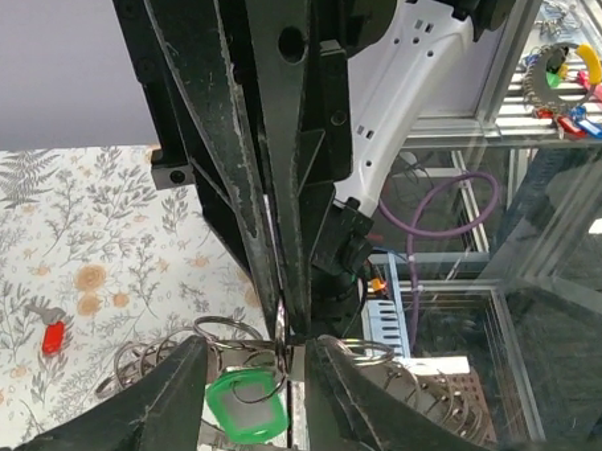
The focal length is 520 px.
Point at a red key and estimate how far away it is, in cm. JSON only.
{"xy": [54, 333], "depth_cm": 59.3}
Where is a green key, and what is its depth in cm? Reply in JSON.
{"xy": [249, 422], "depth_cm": 16.7}
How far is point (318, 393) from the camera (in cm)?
12.1
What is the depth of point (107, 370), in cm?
56.8
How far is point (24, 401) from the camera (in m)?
0.552
